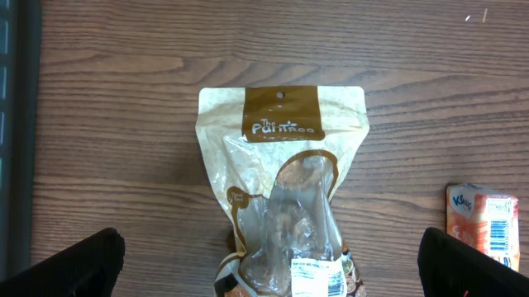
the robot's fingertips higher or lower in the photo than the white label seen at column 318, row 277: Higher
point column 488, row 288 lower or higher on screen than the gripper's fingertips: Lower
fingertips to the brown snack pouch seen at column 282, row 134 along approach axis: 14 centimeters
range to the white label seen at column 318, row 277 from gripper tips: 16 centimeters
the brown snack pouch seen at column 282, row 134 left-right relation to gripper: Right
